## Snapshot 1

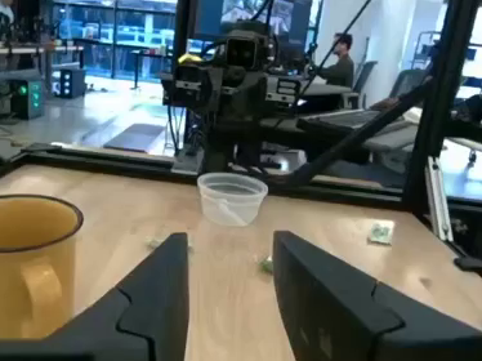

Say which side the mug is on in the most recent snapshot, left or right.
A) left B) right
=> A
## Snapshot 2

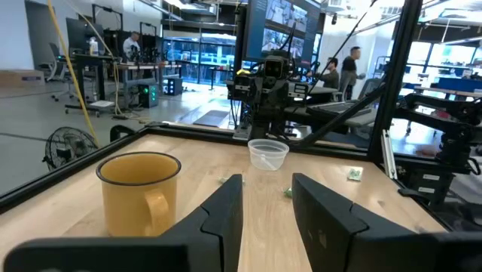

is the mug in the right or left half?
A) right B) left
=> B
